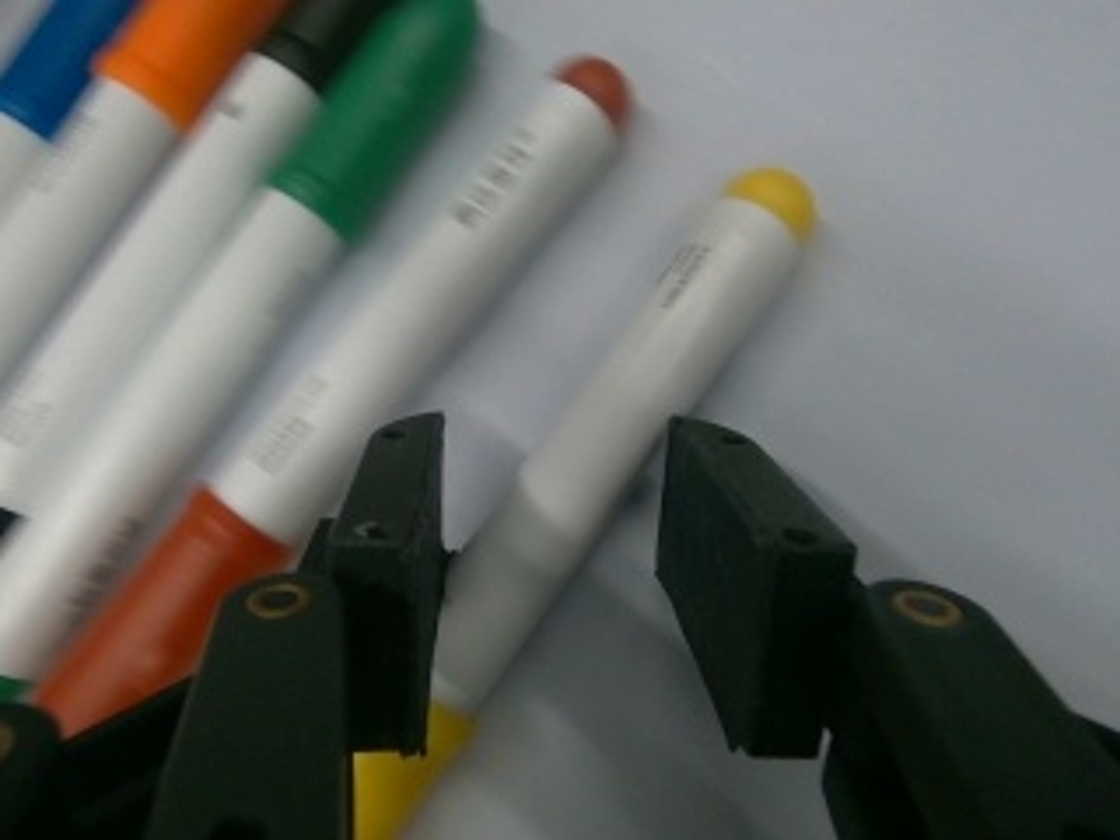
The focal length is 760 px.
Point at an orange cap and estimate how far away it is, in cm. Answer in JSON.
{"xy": [176, 47], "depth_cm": 12.8}
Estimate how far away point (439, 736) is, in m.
0.10
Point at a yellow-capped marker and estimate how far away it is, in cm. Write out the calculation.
Position in the image: (719, 285)
Opposite edges: (523, 470), (601, 524)
Apparent span = √((601 - 523)² + (524 - 470)²) = 95 px
True span ≈ 1.3 cm
Distance from the camera = focal length · true span / apparent span = 760 · 1.3 / 95 = 10.4 cm
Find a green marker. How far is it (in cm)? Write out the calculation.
Position in the image: (64, 558)
Opposite edges: (165, 324), (246, 380)
Apparent span = √((246 - 165)² + (380 - 324)²) = 98 px
True span ≈ 1.5 cm
Distance from the camera = focal length · true span / apparent span = 760 · 1.5 / 98 = 11.6 cm
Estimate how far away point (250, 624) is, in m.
0.06
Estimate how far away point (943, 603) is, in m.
0.07
